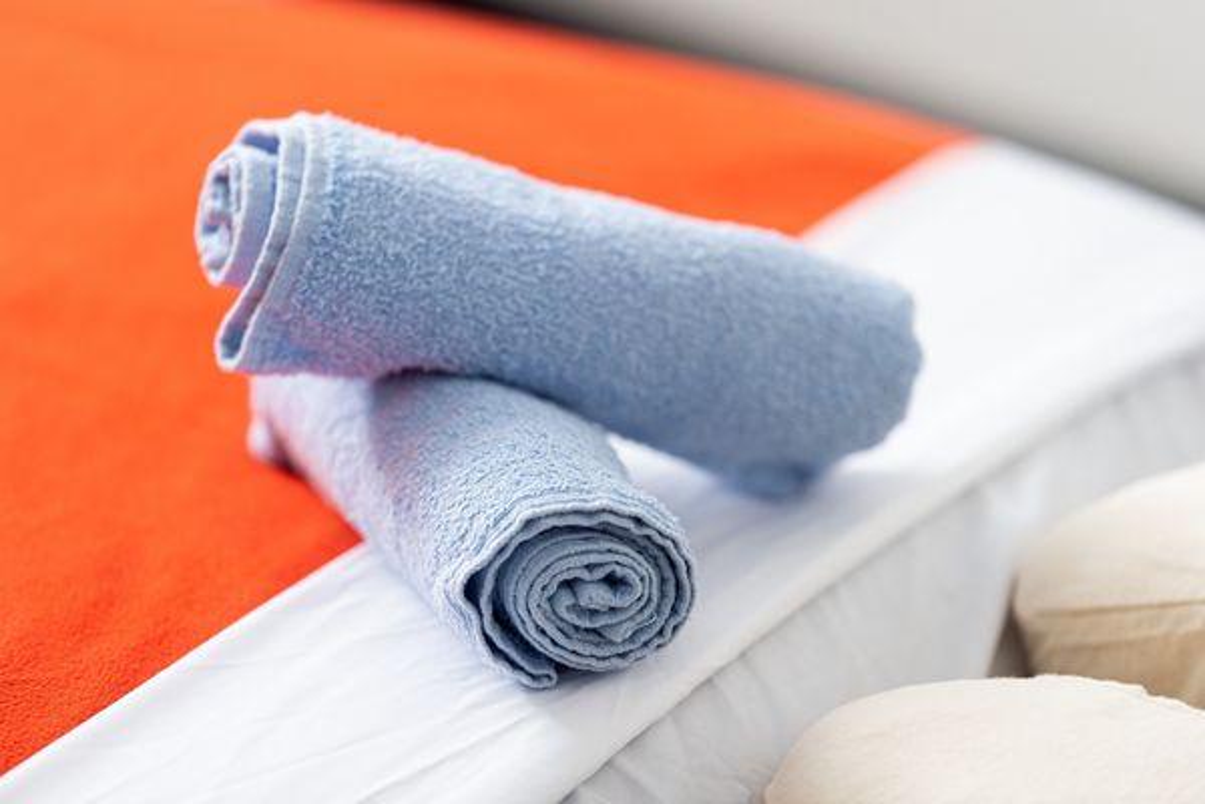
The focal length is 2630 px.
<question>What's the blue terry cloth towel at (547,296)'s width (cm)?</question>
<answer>about 7.6 centimetres</answer>
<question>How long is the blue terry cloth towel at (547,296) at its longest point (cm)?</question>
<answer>about 28.0 centimetres</answer>
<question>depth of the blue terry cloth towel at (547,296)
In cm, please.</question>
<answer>about 100.6 centimetres</answer>
